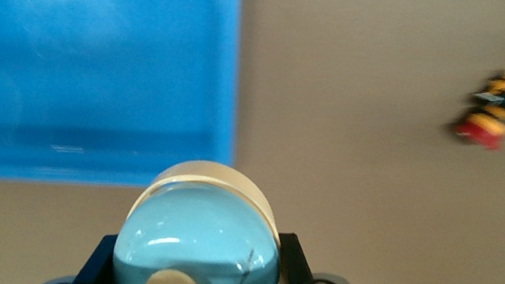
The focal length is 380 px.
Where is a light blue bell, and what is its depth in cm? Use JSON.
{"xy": [195, 267], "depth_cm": 11.6}
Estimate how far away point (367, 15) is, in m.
0.368
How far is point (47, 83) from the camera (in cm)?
39.6
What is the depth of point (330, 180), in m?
0.418
